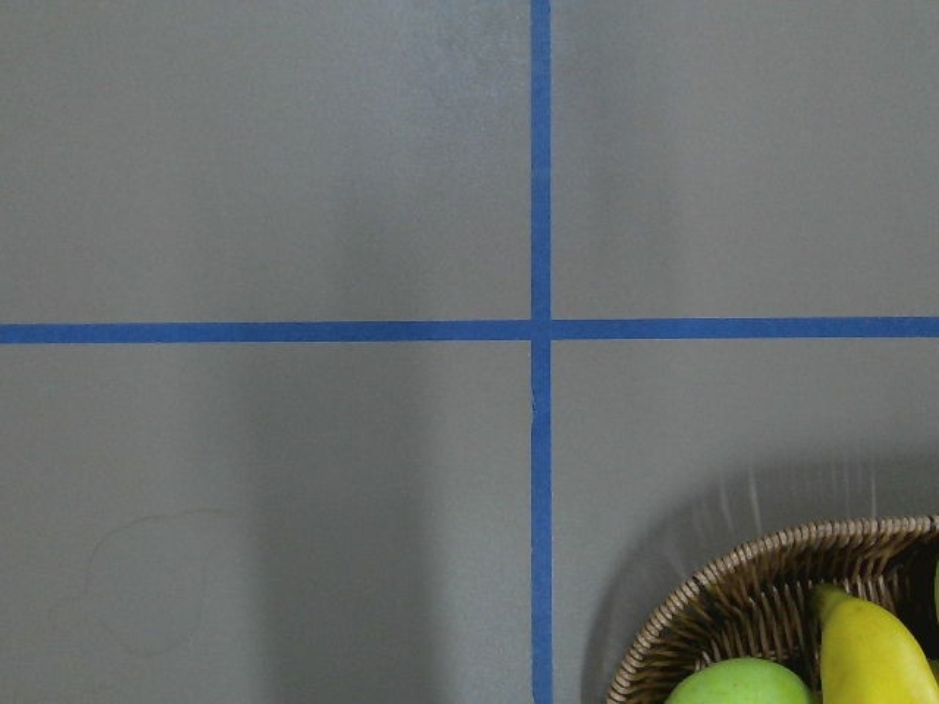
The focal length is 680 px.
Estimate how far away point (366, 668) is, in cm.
33.4
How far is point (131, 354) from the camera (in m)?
0.341
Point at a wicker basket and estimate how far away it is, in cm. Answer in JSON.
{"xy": [741, 605], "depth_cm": 31.7}
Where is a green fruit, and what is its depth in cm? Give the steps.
Pixel: (741, 681)
Endpoints: (682, 680), (801, 680)
Size in the image = 801 - 682 = 119 px
Actual size ≈ 4.8 cm
Depth = focal length × actual size / size in the image = 680 × 4.8 / 119 = 27.4 cm
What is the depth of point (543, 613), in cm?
33.3
